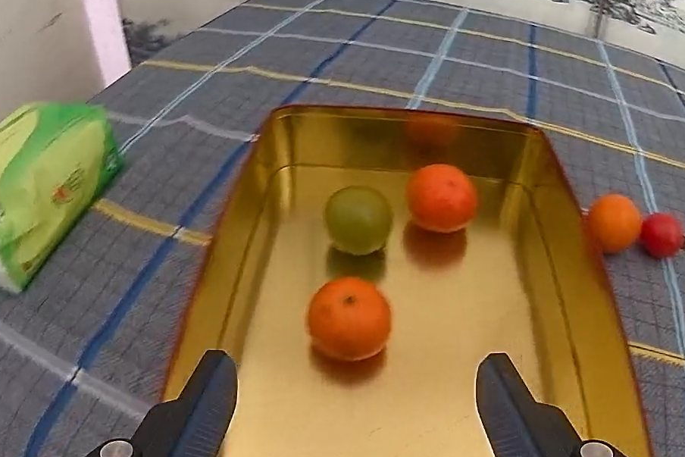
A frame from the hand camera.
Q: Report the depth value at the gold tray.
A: 20.7 cm.
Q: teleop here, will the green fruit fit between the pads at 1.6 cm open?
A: No.
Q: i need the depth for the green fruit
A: 24.4 cm.
